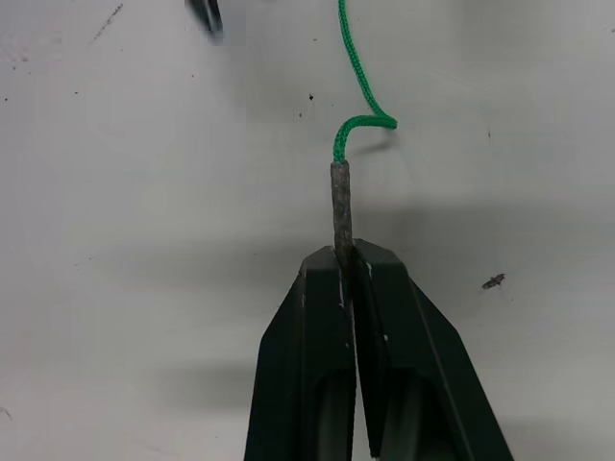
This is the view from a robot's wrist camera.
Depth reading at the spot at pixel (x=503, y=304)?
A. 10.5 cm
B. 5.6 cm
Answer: A
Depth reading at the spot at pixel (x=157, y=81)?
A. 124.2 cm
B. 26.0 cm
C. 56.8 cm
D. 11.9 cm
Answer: D
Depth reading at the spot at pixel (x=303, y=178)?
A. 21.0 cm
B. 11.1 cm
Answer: B
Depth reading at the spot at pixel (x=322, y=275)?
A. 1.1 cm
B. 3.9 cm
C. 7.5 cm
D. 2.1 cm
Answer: C
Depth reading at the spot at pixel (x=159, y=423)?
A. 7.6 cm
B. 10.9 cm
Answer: B
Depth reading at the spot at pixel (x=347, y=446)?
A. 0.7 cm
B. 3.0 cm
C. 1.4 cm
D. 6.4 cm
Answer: D
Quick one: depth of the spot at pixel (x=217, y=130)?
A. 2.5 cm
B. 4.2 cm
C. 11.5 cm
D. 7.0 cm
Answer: C
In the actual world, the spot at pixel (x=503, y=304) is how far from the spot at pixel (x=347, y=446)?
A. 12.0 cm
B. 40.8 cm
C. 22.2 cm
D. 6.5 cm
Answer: D
